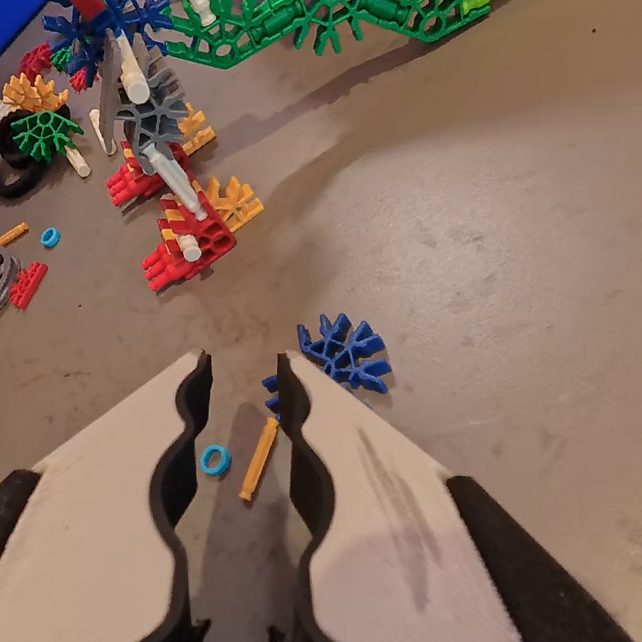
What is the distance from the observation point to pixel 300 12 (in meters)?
0.21

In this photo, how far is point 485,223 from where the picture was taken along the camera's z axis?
18.5 centimetres

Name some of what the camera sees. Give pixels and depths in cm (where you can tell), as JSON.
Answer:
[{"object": "orange rod", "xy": [259, 456], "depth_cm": 16.8}, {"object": "light blue ring", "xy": [215, 459]}, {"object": "blue connector", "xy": [346, 351], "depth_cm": 17.2}]

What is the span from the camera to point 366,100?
23.2 cm

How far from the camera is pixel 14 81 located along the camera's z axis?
302 mm

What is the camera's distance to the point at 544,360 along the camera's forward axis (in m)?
0.16

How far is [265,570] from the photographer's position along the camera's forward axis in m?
0.15

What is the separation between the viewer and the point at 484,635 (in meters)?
0.07
